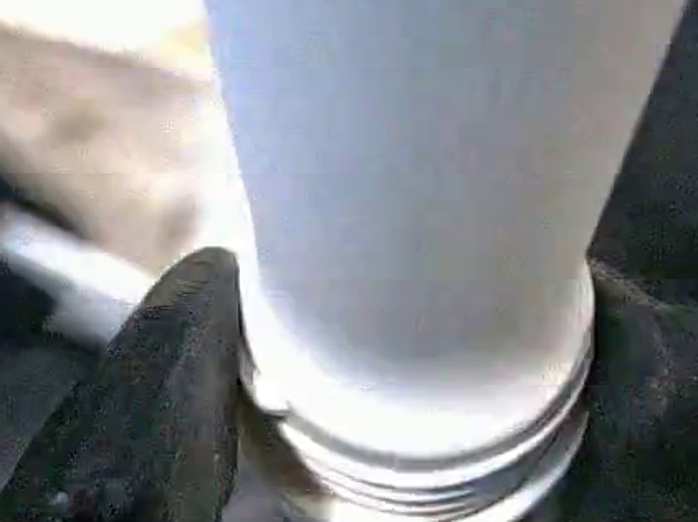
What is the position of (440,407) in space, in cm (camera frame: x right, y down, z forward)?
(1.2, 1.9, 8.4)

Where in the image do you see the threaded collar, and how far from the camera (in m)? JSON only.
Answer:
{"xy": [407, 489], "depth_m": 0.089}

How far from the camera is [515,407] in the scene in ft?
0.28

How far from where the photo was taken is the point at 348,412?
8.7 centimetres

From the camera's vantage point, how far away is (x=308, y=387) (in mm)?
89

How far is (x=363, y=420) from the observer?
3.39 inches

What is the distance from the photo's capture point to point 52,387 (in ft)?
0.47

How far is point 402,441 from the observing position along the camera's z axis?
0.09 metres

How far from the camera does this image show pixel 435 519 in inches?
3.67

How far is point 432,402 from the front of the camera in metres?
0.08
